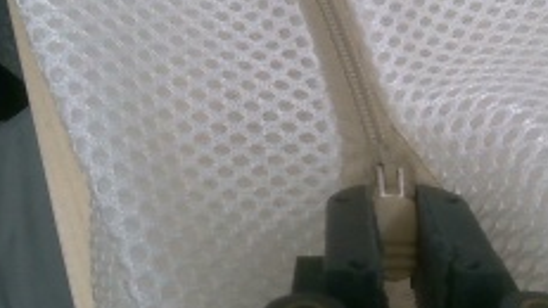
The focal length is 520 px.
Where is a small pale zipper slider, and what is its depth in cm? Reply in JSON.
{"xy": [394, 190], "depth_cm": 9.8}
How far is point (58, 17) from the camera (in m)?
0.09
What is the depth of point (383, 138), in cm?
10.4
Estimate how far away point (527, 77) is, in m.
0.11
